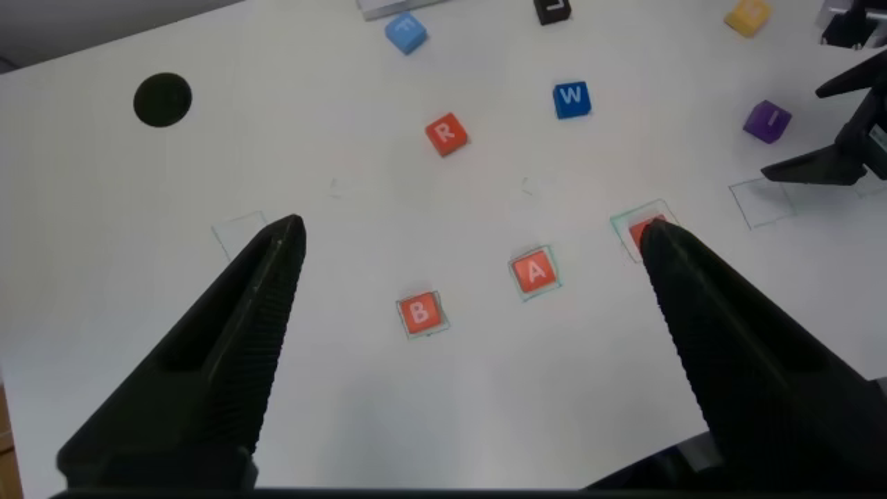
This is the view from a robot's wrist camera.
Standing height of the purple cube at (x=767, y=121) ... 15 millimetres
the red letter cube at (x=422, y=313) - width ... 33 millimetres
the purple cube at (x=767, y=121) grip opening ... 34 millimetres
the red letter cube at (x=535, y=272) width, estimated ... 37 millimetres
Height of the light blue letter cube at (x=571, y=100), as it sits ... 17 millimetres
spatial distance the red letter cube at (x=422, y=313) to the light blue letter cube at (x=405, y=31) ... 277 millimetres
